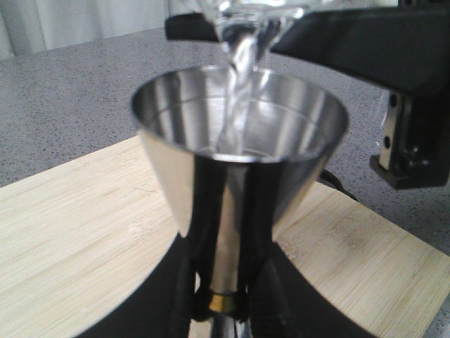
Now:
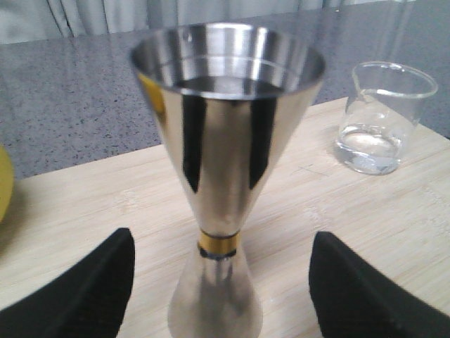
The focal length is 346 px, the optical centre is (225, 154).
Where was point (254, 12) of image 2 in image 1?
[124, 29]
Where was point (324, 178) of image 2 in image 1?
[153, 195]
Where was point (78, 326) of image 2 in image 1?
on the gripper
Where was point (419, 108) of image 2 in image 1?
hidden
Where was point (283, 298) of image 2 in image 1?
[96, 304]
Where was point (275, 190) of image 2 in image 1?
[109, 212]
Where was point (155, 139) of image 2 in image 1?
[8, 177]
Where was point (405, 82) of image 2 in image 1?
hidden
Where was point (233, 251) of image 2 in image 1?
moved
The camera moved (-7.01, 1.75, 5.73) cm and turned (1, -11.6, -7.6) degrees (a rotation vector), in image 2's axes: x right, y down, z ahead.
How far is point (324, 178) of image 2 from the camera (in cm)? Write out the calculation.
Same point in image 1: (153, 195)
Lens distortion: small
With the camera's turn undone = (153, 195) rotated by (-1, 11.6, 7.6) degrees = (219, 195)
Disparity in x = 219 − 324 = -105 px
Pixels from centre = 219 − 225 = -6 px
Depth = (focal length × move right − pixels from centre × move ahead) / disparity = (346 × (-7.01) − (-6) × 5.73) / (-105) = (-2425.46 − (-34.38)) / (-105) = -2391.08 / (-105) = 22.8 cm
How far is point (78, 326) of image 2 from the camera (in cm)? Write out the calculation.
Same point in image 1: it moves with the camera, so can't triangulate
Depth by eye ≈ 7.3 cm
